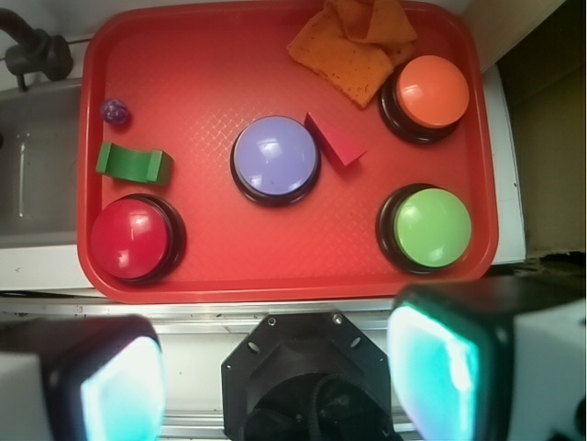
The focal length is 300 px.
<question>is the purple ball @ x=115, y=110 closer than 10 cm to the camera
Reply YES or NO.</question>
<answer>NO</answer>
